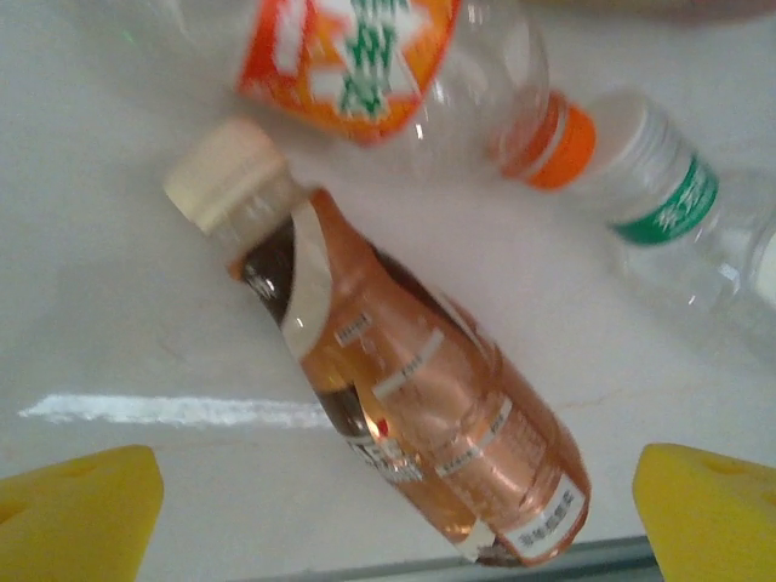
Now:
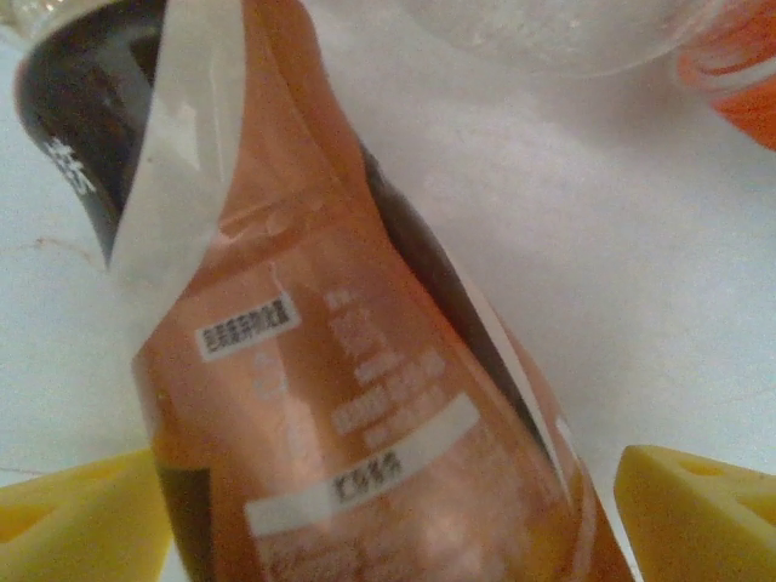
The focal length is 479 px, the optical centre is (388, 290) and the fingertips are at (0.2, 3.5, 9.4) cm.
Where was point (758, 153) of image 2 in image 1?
[543, 194]
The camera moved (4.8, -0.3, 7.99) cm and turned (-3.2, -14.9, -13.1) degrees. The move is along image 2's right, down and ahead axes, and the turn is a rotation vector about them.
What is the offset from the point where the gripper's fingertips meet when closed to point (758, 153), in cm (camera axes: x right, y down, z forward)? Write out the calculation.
Same point in image 1: (543, 194)
Lens distortion: small
Corrected for the turn = (543, 194) rotated by (3.2, 14.9, 13.1) degrees = (724, 210)
Shift in y = 210 - 153 = 57 px
Pixels from centre = 210 - 290 = -80 px
Depth = (focal length * move down - pixels from centre * move ahead) / shift = (479 * (-0.3) - (-80) * 7.99) / 57 = (-143.7 - (-639.2)) / 57 = 495.5 / 57 = 8.7 cm
Right of the camera = (x - centre x) * depth / focal length = (758 - 388) * 8.7 / 479 = 6.7 cm
Down from the camera = (y - centre y) * depth / focal length = (153 - 290) * 8.7 / 479 = -2.5 cm
From the fingertips = (right, down, depth) - fingertips = (6.7, -2.5, 8.7) - (0.2, 3.5, 9.4) = (6.5, -6.0, -0.7) cm
Would the fingertips close on that exact spot? no
